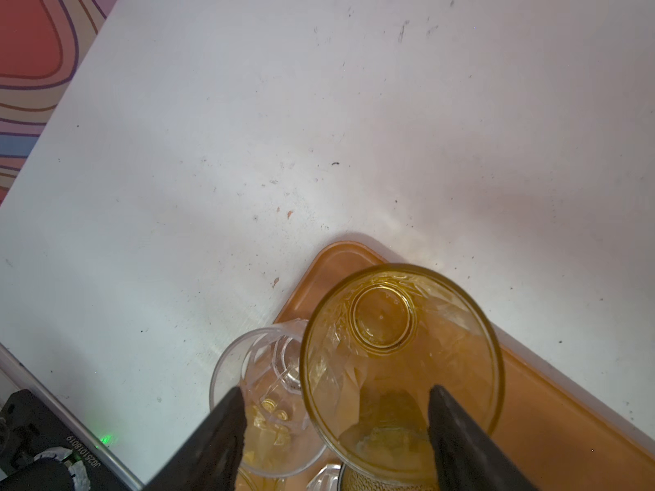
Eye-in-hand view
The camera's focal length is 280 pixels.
The distance between the lens and the spot at pixel (567, 242) is 9.2 inches.
The camera depth at the spot at pixel (284, 354) is 10.1 inches.
From the camera's viewpoint, the farther of the spot at pixel (5, 348) and the spot at pixel (380, 104) is the spot at pixel (5, 348).
Along the camera's viewing axis, the spot at pixel (448, 125) is 10.0 inches out.
Taking depth into account, the spot at pixel (380, 104) and the spot at pixel (443, 128) are 2.5 inches apart.
